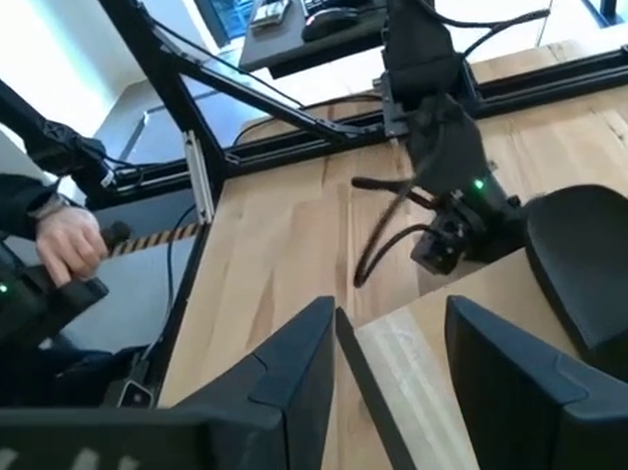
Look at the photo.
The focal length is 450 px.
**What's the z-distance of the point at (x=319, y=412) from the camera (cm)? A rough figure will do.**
8 cm

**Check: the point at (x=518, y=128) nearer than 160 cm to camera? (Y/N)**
Y

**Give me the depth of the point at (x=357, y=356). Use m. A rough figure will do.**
0.29 m

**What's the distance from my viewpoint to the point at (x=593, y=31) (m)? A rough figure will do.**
0.75 m

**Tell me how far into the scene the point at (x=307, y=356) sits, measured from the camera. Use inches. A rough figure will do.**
3 in

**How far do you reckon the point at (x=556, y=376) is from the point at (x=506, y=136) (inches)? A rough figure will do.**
26 in

